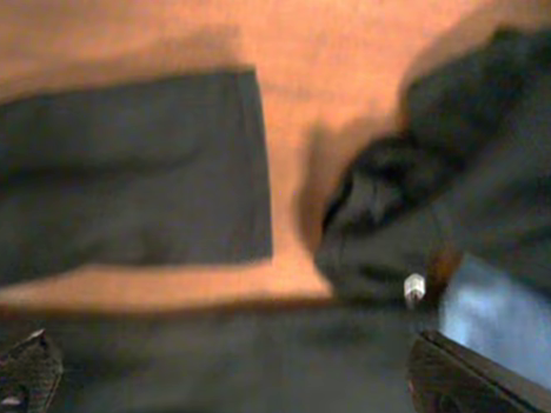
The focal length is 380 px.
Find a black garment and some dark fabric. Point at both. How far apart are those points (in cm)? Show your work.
Black garment: at (18, 190), depth: about 29.5 cm
Dark fabric: at (296, 366), depth: about 28.3 cm
Difference in the image plane: about 25.1 cm
Depth difference = 29.5 - 28.3 = 1.2 cm
Distance = sqrt(difference in the image plane^2 + depth difference^2) = sqrt(25.1^2 + 1.2^2) = 25.1 cm
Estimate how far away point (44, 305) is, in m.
0.293
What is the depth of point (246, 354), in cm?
28.5
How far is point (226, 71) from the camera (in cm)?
29.0
